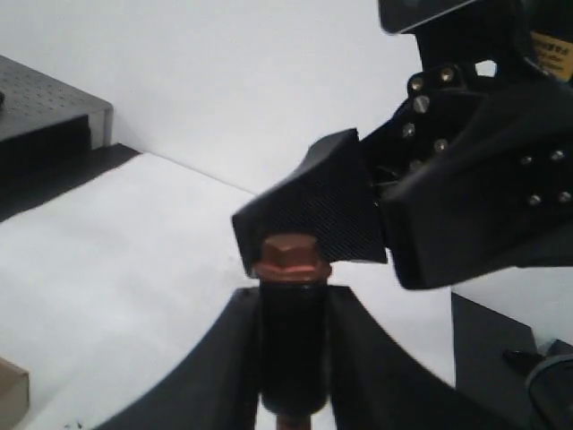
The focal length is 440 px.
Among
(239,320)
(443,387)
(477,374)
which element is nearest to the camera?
(443,387)

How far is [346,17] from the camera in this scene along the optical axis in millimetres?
606

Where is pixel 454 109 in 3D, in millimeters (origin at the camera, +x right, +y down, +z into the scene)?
(62, -32, 166)

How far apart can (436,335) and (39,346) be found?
484 mm

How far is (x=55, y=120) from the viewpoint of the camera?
0.699m

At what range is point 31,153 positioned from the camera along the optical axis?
0.672 meters

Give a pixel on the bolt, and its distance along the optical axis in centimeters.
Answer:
[291, 256], 10.8 centimeters

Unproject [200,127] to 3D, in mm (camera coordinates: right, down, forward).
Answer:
(-148, -117, 760)

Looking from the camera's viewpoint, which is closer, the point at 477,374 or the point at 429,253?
the point at 429,253

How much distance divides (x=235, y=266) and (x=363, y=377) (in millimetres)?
551

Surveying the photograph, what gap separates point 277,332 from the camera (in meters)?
0.105

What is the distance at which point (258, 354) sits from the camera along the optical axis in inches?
4.15

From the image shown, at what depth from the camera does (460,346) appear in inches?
24.18

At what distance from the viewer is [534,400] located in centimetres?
40.0

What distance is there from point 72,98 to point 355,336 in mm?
823

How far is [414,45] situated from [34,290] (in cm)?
54.7

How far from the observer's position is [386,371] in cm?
7.6
